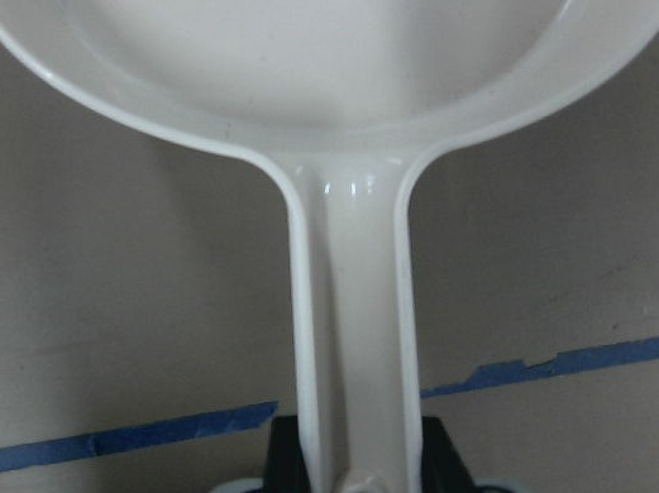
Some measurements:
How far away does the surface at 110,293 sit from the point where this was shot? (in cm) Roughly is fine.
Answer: 24
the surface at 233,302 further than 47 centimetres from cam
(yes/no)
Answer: no
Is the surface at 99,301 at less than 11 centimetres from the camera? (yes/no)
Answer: no
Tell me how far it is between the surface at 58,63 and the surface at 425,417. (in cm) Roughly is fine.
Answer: 15
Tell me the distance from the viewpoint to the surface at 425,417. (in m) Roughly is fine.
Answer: 0.16
